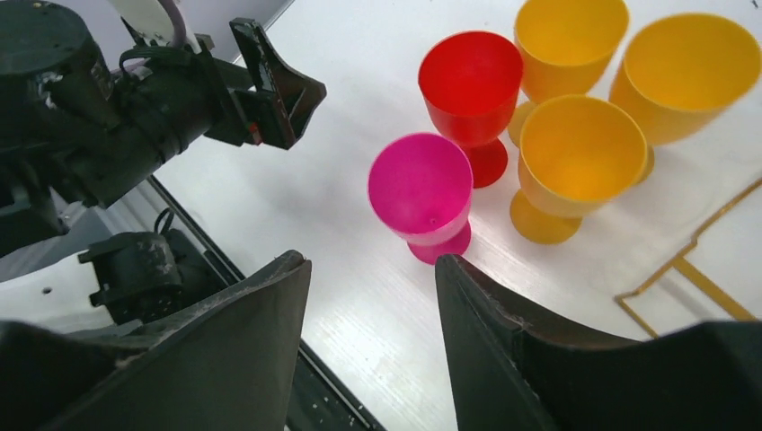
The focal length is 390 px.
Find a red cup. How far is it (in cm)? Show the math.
Pixel: (472, 66)
Edge pixels: (425, 100), (511, 114)
Apparent size = √((511 − 425)² + (114 − 100)²) = 87 px
Physical size ≈ 7.3 cm
Distance = focal length × physical size ÷ apparent size = 390 × 7.3 ÷ 87 = 32.7 cm
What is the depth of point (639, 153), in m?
0.266
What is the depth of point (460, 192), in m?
0.332
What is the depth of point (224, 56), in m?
0.643
